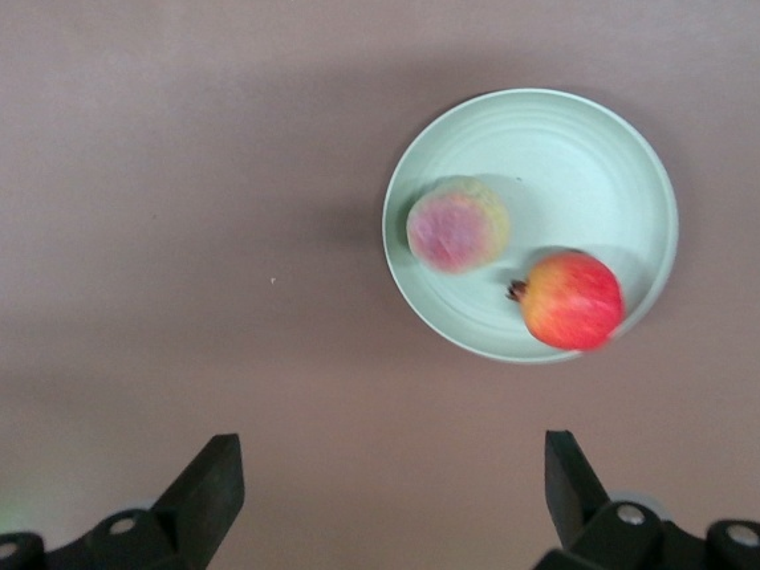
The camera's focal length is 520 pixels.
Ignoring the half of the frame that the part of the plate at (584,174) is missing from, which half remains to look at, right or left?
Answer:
right
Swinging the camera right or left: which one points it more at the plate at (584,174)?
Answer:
right
